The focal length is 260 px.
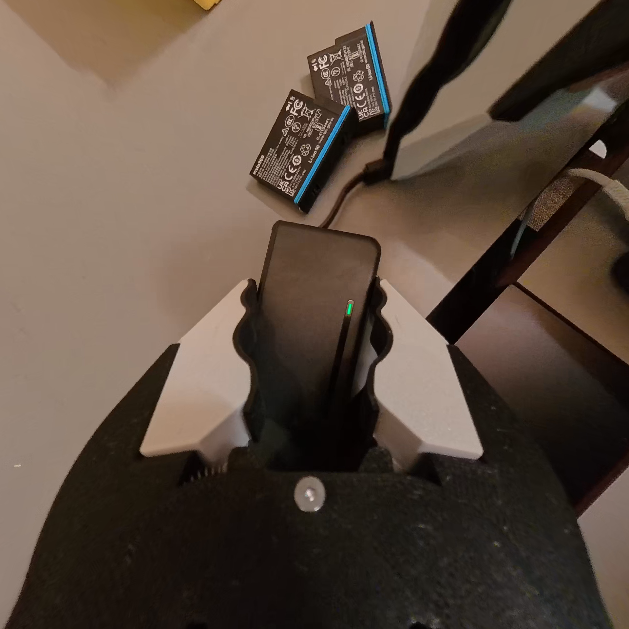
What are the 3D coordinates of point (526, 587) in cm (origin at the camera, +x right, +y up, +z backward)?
(3.2, -4.1, -4.0)

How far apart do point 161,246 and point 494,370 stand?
0.21 m

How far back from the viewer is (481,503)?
5.2 centimetres

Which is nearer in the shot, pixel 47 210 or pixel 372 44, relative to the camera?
pixel 372 44

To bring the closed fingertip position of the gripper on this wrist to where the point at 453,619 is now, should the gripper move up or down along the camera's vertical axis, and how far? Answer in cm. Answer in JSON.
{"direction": "down", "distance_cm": 5.7}

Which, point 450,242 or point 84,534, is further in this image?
point 450,242

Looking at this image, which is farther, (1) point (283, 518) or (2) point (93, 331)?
(2) point (93, 331)

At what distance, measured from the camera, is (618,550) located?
0.13m

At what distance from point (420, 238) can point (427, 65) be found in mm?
73

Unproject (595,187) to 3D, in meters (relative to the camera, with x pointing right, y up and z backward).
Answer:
(0.147, 0.067, -0.138)

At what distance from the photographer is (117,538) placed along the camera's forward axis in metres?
0.05

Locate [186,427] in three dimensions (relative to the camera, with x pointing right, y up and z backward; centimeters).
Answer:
(-3.2, -2.8, -6.6)

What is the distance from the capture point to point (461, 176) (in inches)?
5.83

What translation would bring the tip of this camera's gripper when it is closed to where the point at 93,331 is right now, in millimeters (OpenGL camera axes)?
(-145, -25, -21)

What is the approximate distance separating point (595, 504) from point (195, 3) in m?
0.38

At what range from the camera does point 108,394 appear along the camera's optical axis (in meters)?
0.17

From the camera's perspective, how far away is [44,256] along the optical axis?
0.18 metres

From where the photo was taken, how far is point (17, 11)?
200 mm

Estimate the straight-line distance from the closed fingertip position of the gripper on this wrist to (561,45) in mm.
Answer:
119

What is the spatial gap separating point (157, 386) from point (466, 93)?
5.48 inches

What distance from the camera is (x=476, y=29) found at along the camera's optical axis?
98 millimetres

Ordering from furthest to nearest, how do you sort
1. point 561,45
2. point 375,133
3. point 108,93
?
point 108,93 → point 375,133 → point 561,45

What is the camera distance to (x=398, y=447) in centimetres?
6.8

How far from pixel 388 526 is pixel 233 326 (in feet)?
0.25

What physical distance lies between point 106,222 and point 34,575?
195 mm

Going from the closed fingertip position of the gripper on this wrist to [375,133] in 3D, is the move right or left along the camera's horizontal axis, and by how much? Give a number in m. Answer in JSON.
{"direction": "right", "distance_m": 0.036}

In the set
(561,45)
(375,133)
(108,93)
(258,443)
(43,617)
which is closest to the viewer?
(43,617)
